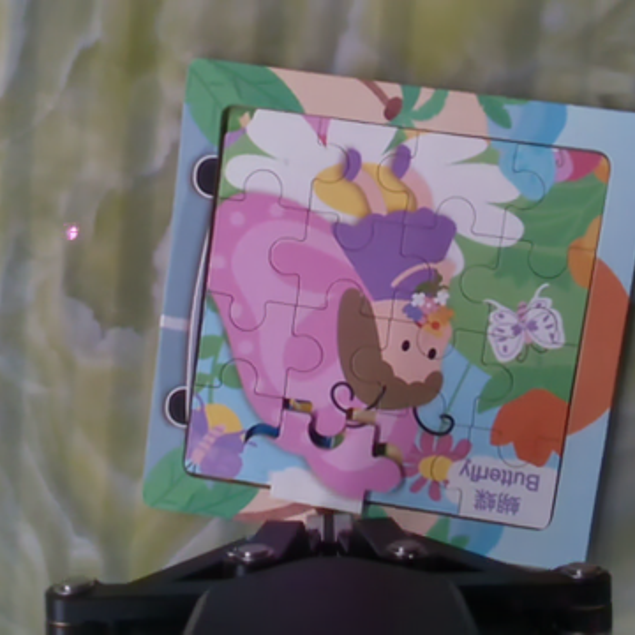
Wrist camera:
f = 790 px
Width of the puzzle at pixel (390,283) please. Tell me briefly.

Something like 0.147 metres.

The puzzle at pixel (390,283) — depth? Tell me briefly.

About 0.256 metres from the camera.

